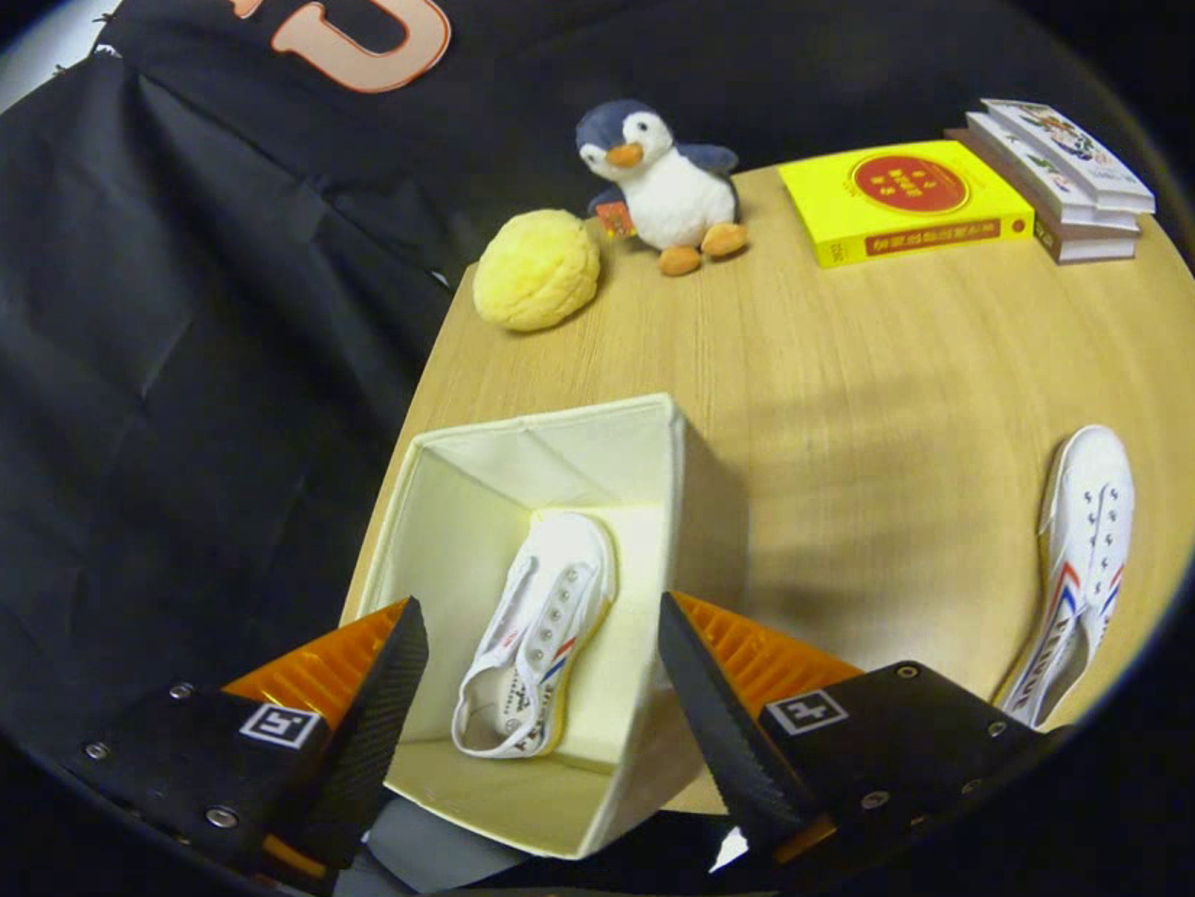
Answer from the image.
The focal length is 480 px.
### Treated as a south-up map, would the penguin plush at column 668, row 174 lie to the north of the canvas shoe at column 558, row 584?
No.

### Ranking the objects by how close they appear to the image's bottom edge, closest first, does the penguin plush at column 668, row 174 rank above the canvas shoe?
No.

